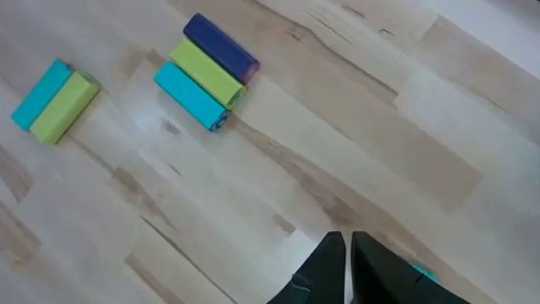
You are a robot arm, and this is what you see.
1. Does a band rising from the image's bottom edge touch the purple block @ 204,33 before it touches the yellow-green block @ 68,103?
no
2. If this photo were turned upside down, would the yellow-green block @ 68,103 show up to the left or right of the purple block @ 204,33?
right
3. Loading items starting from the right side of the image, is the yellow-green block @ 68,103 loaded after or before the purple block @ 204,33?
after
